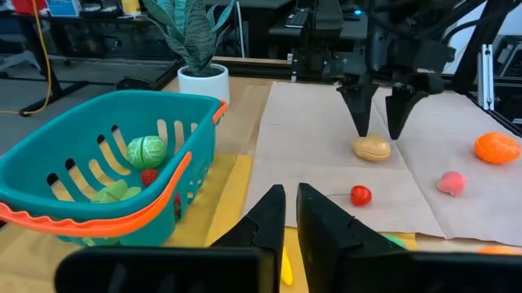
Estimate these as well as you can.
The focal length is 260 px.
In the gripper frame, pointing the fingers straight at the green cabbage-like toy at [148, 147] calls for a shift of 165 millimeters left and 63 millimeters down.
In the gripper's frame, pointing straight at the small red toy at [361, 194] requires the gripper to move down.
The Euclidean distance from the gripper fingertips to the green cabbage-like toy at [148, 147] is 293 millimeters.
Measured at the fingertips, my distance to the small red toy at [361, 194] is 235 millimeters.
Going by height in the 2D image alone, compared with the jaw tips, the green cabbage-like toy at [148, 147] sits higher.
